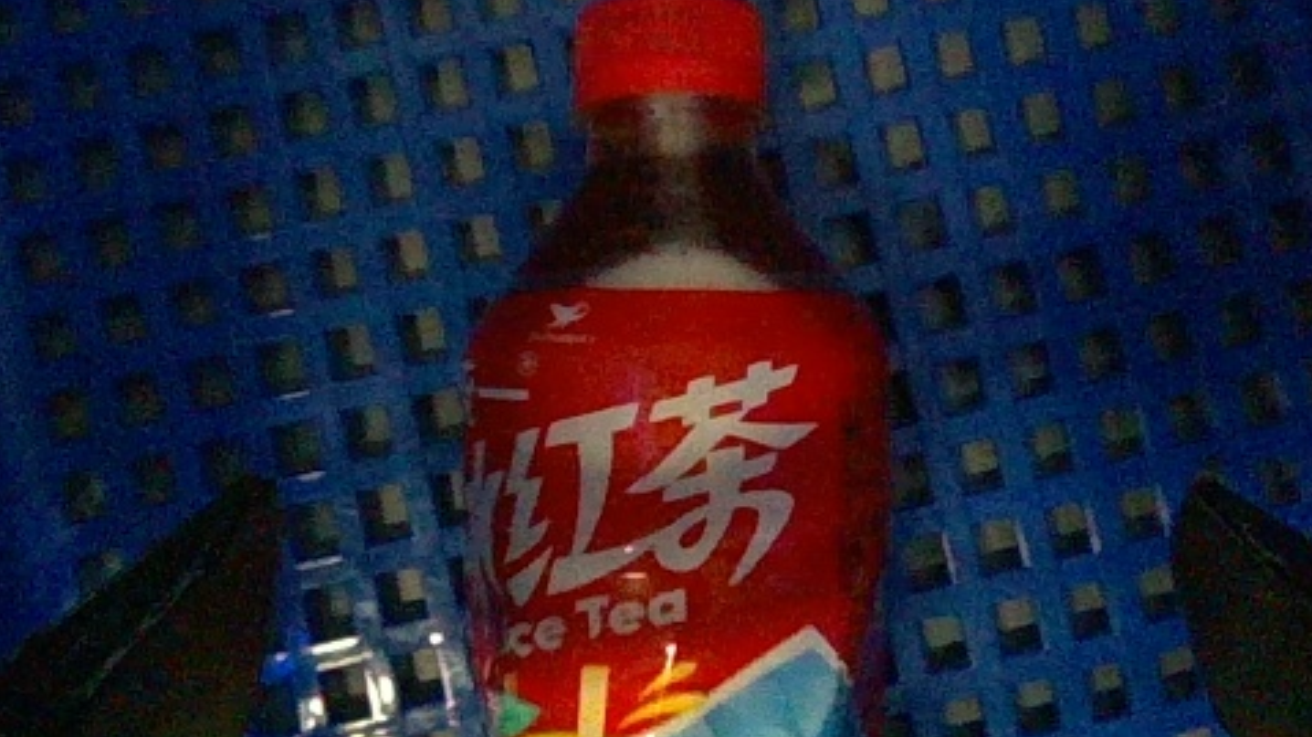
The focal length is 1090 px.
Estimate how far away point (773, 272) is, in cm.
15.2
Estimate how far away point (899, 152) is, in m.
0.209
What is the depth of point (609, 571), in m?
0.142
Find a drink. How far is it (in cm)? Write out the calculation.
Position in the image: (677, 434)
Endpoints: (469, 454), (886, 454)
Size in pixels = 886 − 469 = 417 px
Physical size ≈ 5.9 cm
Distance from the camera = focal length × physical size / size in pixels = 1090 × 5.9 / 417 = 15.4 cm
